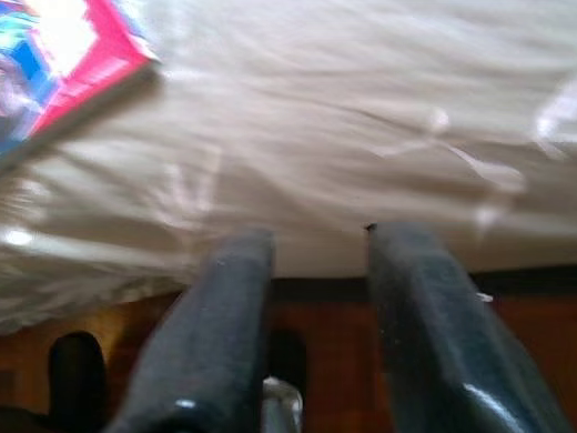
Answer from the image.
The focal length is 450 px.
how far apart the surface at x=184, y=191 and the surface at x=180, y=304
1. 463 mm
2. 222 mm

2

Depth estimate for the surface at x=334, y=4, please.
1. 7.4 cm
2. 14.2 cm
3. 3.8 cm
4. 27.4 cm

4

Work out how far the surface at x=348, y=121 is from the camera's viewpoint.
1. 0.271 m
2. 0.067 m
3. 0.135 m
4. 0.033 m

1

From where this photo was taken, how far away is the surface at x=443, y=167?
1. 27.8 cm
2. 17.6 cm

1

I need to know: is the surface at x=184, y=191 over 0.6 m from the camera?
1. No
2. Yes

1

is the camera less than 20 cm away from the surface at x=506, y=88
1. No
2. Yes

1

